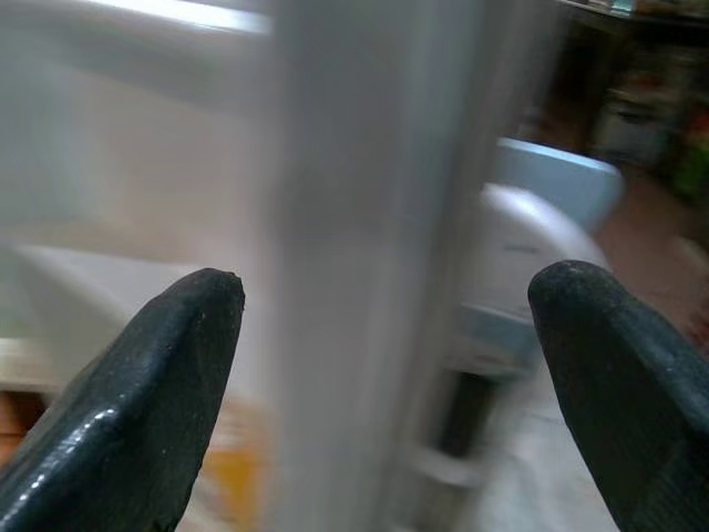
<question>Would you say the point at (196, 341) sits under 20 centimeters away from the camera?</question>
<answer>Yes</answer>
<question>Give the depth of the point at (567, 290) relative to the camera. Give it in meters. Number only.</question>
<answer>0.088</answer>
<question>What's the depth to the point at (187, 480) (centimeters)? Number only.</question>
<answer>7.5</answer>
